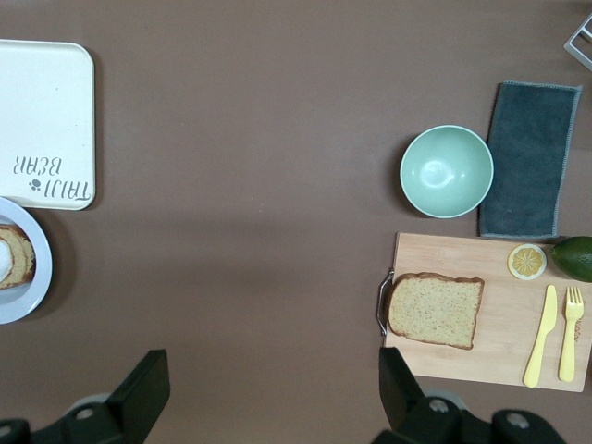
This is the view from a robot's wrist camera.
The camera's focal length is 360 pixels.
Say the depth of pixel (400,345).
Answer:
59.0 cm
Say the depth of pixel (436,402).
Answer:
10.4 cm
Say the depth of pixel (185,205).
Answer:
59.1 cm
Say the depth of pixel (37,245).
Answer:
58.2 cm
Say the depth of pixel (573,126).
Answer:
54.6 cm
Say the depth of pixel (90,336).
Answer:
62.7 cm
